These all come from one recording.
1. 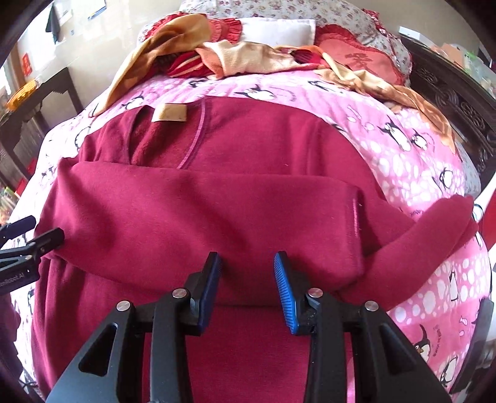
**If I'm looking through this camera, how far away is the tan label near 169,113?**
Approx. 16.8 centimeters

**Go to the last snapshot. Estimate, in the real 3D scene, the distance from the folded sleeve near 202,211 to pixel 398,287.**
Approx. 15.5 centimeters

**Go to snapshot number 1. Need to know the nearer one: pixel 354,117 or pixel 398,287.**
Pixel 398,287

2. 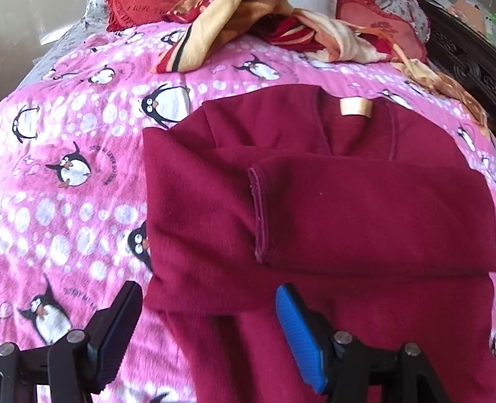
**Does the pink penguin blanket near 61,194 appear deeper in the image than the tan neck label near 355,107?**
Nope

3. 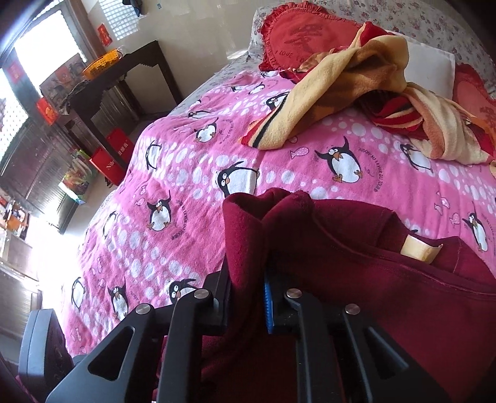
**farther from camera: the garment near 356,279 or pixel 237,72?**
Pixel 237,72

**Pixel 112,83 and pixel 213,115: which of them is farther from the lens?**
Pixel 112,83

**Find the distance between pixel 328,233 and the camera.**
Approx. 11.9 centimeters

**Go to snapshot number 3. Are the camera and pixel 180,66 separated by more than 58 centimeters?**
Yep

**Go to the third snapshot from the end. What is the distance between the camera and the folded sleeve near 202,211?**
Approx. 14.0 centimeters

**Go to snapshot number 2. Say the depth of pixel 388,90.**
Approx. 29.6 centimeters

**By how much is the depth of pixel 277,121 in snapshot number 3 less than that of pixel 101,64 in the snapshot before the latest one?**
9.5 centimeters

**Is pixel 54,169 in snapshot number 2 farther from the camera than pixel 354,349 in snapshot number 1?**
Yep

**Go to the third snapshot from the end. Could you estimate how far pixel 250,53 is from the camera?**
Approx. 23.8 centimeters

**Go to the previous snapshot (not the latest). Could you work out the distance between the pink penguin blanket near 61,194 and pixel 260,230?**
Approx. 16.9 centimeters

